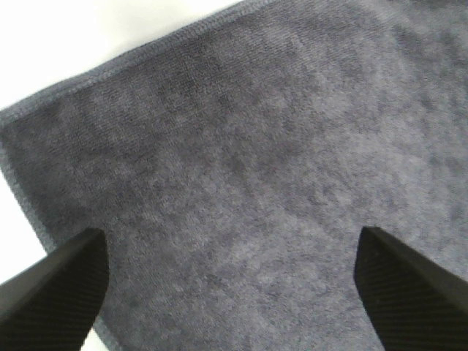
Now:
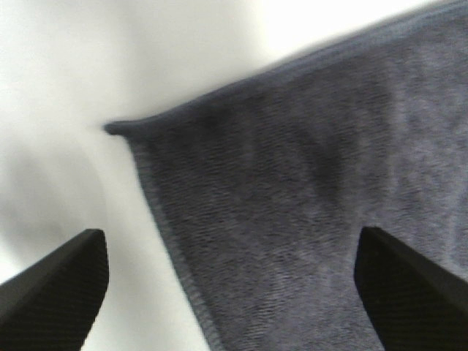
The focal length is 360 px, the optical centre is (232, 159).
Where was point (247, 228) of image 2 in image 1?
[96, 197]
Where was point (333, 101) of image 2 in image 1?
[151, 89]
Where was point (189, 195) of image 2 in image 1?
[41, 174]
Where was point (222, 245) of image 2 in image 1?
[76, 213]
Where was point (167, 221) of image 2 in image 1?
[26, 197]
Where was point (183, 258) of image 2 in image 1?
[44, 228]
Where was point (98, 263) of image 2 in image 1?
on the gripper
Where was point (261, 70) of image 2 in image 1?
[85, 70]
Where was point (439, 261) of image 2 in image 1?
[276, 214]
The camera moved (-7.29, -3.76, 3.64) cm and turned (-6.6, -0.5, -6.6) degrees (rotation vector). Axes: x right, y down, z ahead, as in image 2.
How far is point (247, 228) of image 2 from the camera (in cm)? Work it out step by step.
Match in image 1: (96, 197)
Lens distortion: small
Without the rotation = (96, 197) rotated by (6.6, 0.5, 6.6) degrees = (99, 140)
Shift in x = 99 - 247 = -148 px
Pixels from centre = 99 - 232 = -133 px
Depth = (focal length * move right - pixels from centre * move ahead) / shift = (360 * (-7.29) - (-133) * 3.64) / (-148) = (-2624.4 - (-484.12)) / (-148) = -2140.28 / (-148) = 14.5 cm
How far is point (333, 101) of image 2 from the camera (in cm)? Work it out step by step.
Match in image 1: (151, 89)
Lens distortion: small
Without the rotation = (151, 89) rotated by (6.6, 0.5, 6.6) degrees = (163, 36)
Shift in x = 163 - 333 = -170 px
Pixels from centre = 163 - 232 = -69 px
Depth = (focal length * move right - pixels from centre * move ahead) / shift = (360 * (-7.29) - (-69) * 3.64) / (-170) = (-2624.4 - (-251.16)) / (-170) = -2373.24 / (-170) = 14.0 cm
